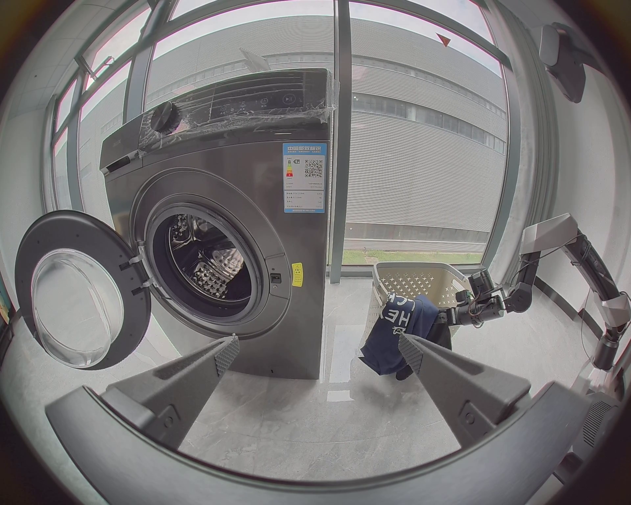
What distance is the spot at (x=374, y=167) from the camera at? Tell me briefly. Looks like 37 inches.
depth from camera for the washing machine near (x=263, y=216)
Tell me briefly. 11 inches.
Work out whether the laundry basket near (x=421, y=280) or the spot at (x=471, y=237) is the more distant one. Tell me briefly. Probably the spot at (x=471, y=237).
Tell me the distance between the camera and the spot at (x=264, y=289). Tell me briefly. 14 inches or so.
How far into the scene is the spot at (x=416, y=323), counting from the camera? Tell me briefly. It's 16 inches away.
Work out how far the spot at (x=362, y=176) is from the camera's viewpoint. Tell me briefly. Somewhere near 38 inches.
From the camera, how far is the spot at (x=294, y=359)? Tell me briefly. About 18 inches.
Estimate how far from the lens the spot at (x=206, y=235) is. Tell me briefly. 24 inches, roughly.
